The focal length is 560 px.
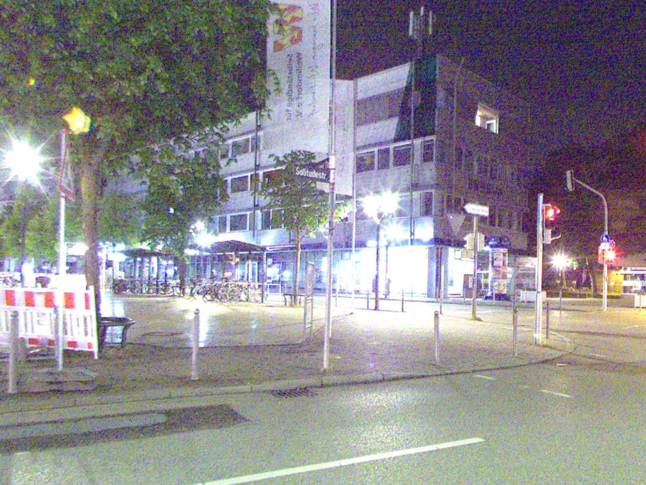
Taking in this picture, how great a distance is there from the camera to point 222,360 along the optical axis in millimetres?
8769

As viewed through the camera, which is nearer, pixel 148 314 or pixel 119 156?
pixel 119 156

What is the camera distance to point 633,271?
51673 mm

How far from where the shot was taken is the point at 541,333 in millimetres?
14035

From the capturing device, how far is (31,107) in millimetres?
9283

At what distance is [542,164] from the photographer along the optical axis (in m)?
69.4

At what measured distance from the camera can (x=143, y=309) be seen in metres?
18.5

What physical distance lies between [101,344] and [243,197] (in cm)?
4417

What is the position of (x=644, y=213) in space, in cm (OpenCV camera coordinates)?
(3025, -269, 5036)

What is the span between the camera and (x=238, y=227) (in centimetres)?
5436

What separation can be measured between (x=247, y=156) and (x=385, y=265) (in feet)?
58.2

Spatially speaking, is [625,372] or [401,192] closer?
[625,372]

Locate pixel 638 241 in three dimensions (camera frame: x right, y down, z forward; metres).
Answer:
(29.89, -0.20, 50.59)

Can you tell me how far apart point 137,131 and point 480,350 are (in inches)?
290

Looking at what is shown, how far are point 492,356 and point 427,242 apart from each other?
29961 mm

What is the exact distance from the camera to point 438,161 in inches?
1499

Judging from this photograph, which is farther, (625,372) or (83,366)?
(625,372)

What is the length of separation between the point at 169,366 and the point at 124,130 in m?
4.47

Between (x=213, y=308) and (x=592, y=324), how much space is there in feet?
41.2

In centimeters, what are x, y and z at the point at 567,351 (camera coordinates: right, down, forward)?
(502, 214, 1104)

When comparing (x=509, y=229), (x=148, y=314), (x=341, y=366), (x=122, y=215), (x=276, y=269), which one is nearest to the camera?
(x=341, y=366)

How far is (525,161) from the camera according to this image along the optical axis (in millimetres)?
46677

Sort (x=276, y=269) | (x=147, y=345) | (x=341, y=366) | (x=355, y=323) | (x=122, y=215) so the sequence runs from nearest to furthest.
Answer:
(x=341, y=366)
(x=147, y=345)
(x=355, y=323)
(x=122, y=215)
(x=276, y=269)
